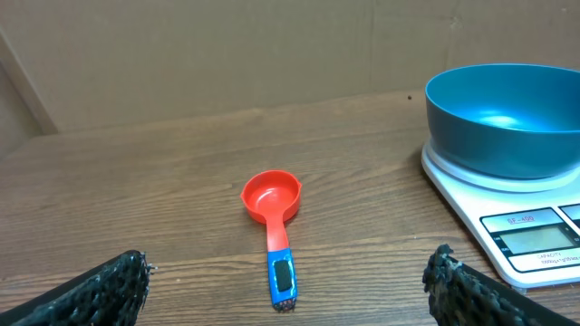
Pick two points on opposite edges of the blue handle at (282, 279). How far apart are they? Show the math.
Physical size ≈ 2.3 cm
Opposite edges: (269, 281), (296, 278)
Size in the image = √((296 - 269)² + (281 - 278)²) = 27 px
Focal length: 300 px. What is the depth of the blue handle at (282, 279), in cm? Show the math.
Depth = focal length × physical size / size in the image = 300 × 2.3 / 27 = 25.6 cm
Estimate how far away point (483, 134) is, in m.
0.252
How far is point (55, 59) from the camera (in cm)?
53.2
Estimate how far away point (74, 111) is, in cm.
58.7
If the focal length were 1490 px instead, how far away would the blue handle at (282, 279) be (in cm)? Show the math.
Depth = focal length × physical size / size in the image = 1490 × 2.3 / 27 = 126.9 cm
